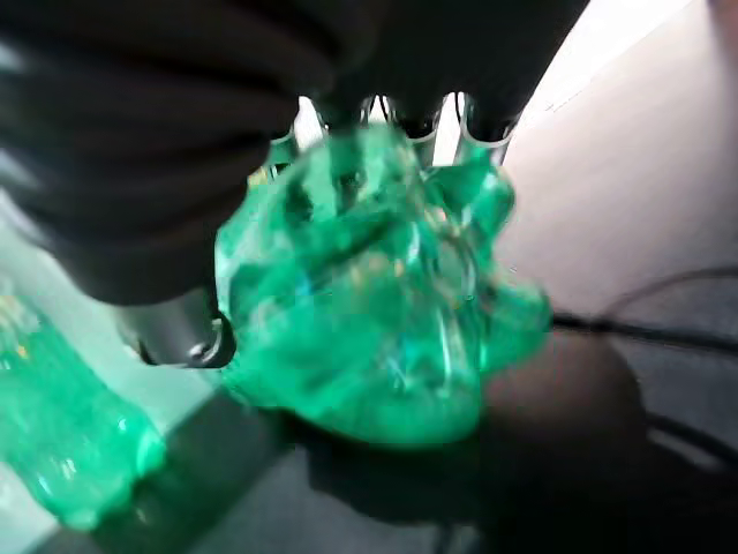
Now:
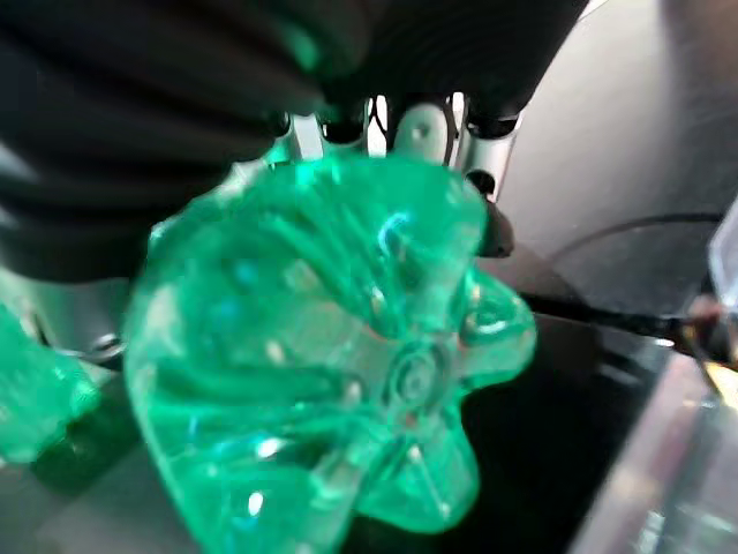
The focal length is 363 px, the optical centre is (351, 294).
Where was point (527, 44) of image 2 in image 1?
on the gripper
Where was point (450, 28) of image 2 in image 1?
on the gripper
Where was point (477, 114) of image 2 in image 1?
on the gripper
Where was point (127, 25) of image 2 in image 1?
on the gripper
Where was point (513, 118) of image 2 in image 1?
on the gripper
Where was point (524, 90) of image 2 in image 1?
on the gripper
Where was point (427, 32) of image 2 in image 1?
on the gripper
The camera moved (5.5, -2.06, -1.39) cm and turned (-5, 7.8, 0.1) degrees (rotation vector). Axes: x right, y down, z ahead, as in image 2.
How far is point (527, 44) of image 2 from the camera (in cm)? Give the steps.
Same point in image 1: it moves with the camera, so can't triangulate
Depth ≈ 6.9 cm
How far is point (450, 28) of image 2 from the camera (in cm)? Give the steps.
Same point in image 1: it moves with the camera, so can't triangulate
Depth ≈ 6.4 cm
